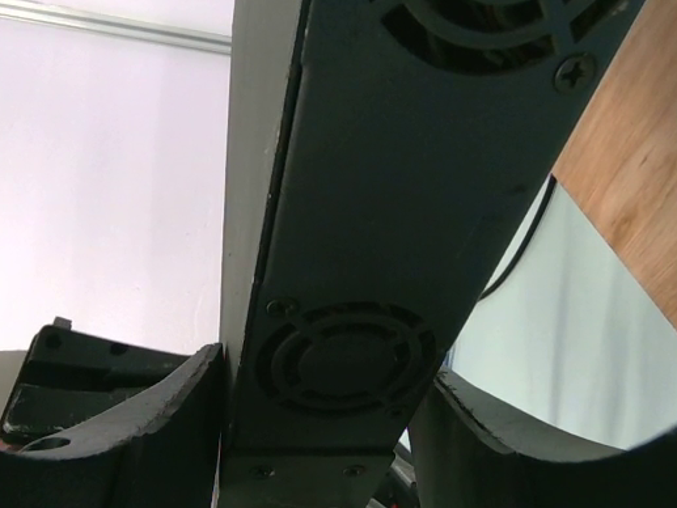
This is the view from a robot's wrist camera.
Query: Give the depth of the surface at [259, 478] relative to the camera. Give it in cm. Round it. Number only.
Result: 13
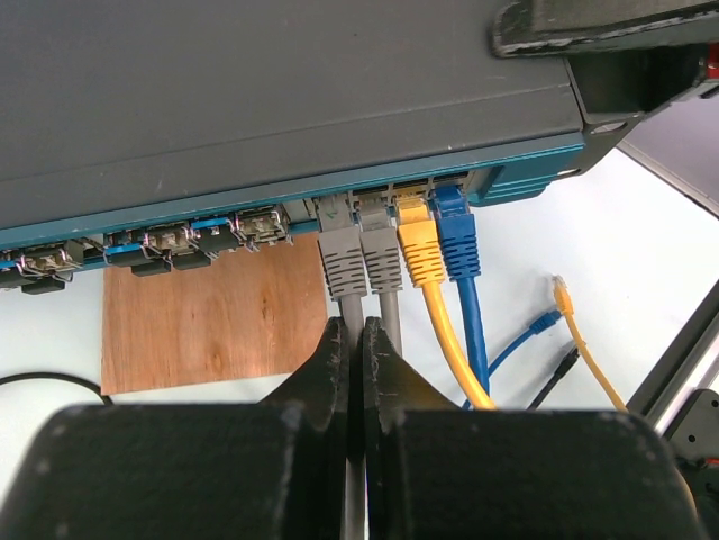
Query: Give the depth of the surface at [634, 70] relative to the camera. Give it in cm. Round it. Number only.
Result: 14
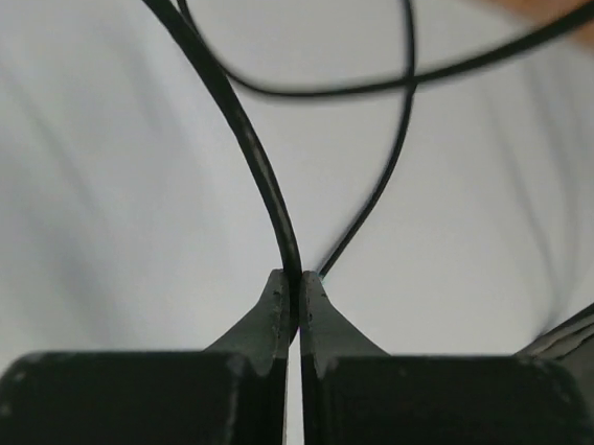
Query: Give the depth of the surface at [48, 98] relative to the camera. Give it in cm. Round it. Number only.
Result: 27
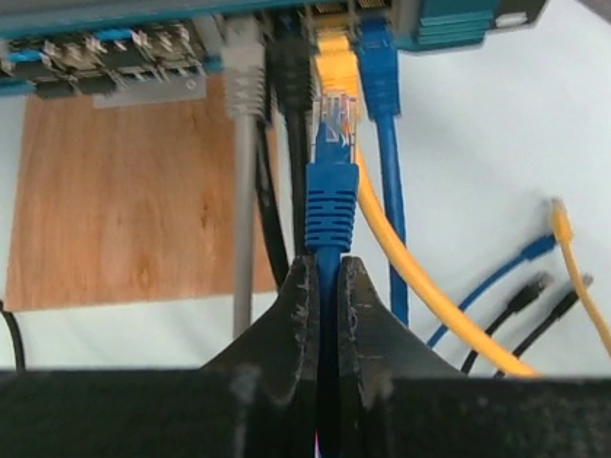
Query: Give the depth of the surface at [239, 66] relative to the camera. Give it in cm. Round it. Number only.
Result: 17
